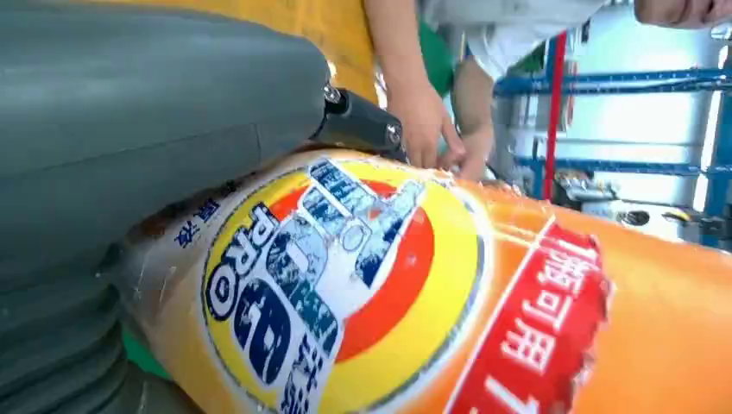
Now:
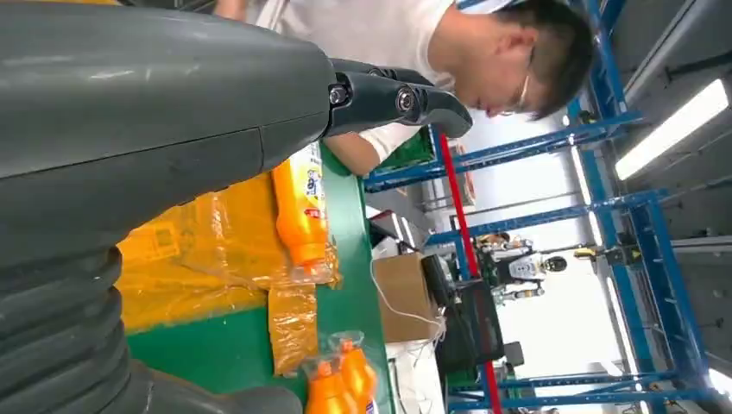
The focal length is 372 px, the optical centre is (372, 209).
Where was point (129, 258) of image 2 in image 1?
hidden
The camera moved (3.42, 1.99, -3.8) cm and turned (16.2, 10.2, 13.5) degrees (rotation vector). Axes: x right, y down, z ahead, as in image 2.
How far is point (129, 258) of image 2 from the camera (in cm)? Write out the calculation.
In image 1: hidden, so can't triangulate
Depth by eye: about 35.1 cm
